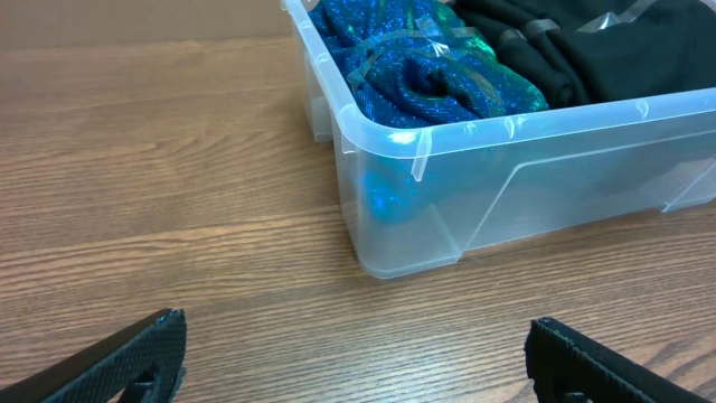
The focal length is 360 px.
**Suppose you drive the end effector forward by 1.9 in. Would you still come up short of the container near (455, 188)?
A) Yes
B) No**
A

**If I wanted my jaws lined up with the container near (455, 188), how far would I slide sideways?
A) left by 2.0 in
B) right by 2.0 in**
B

